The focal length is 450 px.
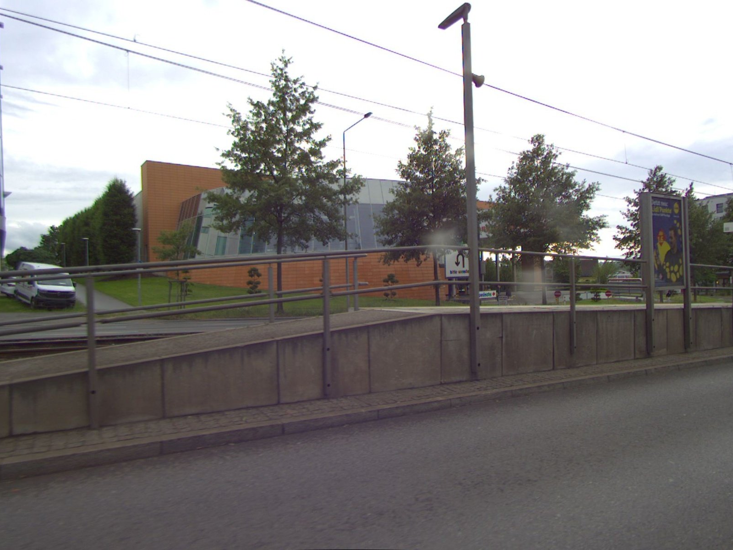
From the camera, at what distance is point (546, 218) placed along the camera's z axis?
3820 centimetres

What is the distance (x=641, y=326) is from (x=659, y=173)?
49654mm

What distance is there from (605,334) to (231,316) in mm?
18838

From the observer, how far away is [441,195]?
3059cm

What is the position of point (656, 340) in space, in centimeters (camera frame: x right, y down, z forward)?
(588, 128, 931)

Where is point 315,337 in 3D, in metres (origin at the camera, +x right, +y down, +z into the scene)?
(-0.60, 0.71, 5.29)

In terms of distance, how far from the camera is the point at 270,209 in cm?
2433

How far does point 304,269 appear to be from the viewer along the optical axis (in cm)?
4177

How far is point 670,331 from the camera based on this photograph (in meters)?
9.60

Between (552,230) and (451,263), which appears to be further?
(451,263)

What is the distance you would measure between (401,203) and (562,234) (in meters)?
13.4

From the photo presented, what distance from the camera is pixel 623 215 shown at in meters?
52.1

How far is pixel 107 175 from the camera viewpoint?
5064 centimetres

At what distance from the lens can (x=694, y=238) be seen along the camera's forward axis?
52.2 m

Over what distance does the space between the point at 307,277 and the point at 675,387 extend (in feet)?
119

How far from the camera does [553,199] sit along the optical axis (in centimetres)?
3648

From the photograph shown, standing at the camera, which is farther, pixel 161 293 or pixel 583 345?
pixel 161 293

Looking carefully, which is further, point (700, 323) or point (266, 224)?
point (266, 224)

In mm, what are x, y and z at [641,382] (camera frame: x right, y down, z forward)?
(4166, 1577, 6960)

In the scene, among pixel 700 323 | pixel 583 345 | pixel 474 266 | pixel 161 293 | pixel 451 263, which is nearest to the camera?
pixel 474 266

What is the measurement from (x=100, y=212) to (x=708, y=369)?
55427 millimetres

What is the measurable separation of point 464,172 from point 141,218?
5490 cm

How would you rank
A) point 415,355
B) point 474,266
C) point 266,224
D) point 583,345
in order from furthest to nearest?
point 266,224
point 583,345
point 474,266
point 415,355
